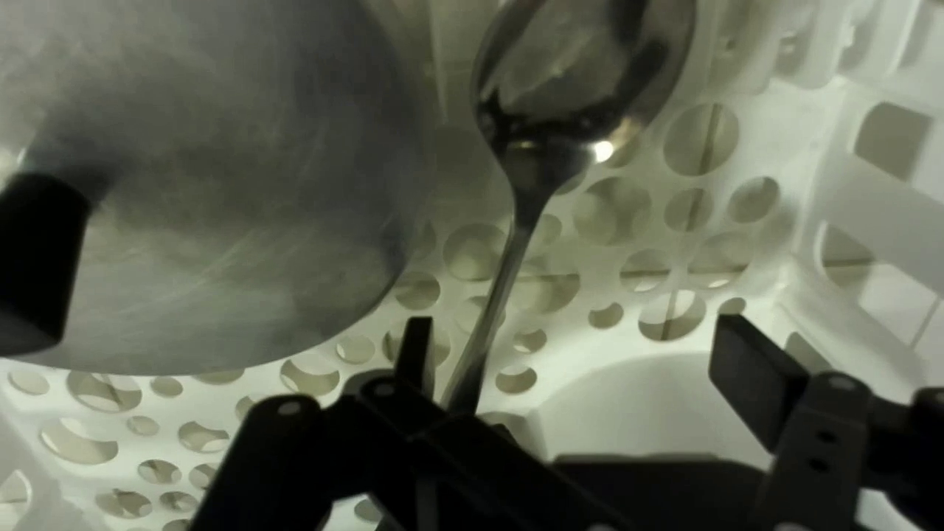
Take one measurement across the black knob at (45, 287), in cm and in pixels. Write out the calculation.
Physical span ~ 3.5 cm
Opposite edges: (45, 175), (45, 349)
Span in pixels = 349 - 175 = 174 px
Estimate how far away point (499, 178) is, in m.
0.17
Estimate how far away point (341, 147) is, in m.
0.12
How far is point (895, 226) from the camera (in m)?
0.14
